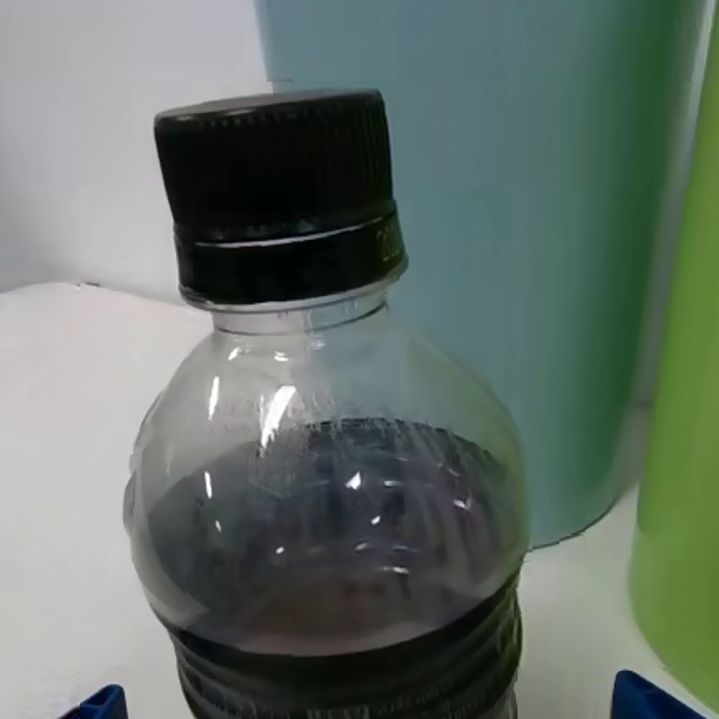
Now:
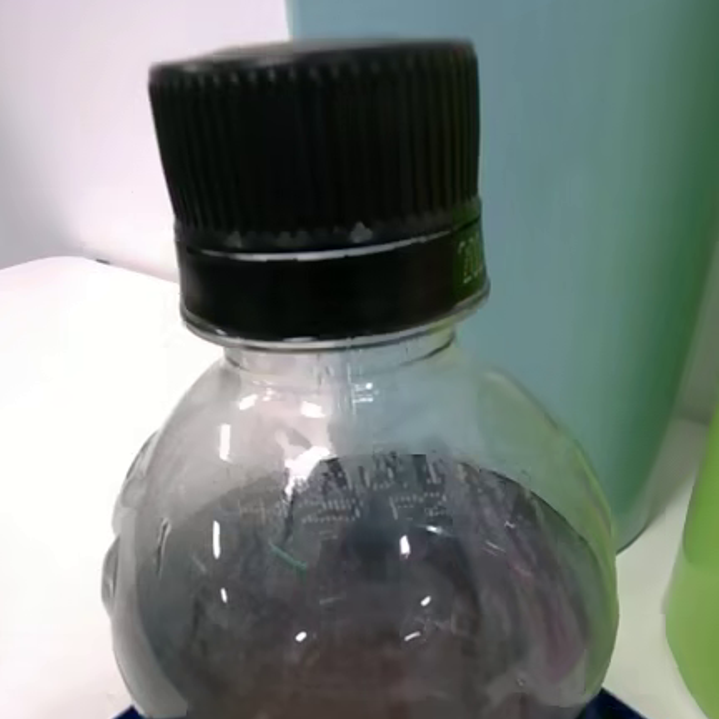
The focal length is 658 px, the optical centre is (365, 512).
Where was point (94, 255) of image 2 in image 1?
[85, 279]
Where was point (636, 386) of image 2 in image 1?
[590, 376]
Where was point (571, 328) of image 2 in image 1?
[528, 326]
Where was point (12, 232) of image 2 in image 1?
[6, 260]
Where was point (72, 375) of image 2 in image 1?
[72, 392]
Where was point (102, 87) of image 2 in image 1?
[92, 121]
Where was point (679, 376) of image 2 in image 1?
[630, 367]
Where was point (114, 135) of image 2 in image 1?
[104, 166]
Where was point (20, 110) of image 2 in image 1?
[13, 145]
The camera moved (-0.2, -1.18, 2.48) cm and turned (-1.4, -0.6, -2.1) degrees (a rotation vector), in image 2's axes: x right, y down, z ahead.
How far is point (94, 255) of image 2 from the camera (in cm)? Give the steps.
Match in image 1: (85, 279)
Lens distortion: small
Without the rotation = (85, 279) rotated by (1.4, 0.6, 2.1) degrees = (100, 252)
Disparity in x = 100 - 94 = 6 px, too small to triangulate
Estimated depth ≈ 69.7 cm
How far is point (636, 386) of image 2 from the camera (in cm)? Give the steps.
Match in image 1: (590, 376)
Lens distortion: small
Without the rotation = (590, 376) rotated by (1.4, 0.6, 2.1) degrees = (604, 367)
Disparity in x = 604 - 636 = -32 px
Pixels from centre = 604 - 365 = 239 px
Depth = (focal length × move right - pixels from centre × move ahead) / disparity = (658 × (-0.2) - 239 × 2.48) / (-32) = (-131.6 - 592.72) / (-32) = -724.32 / (-32) = 22.6 cm
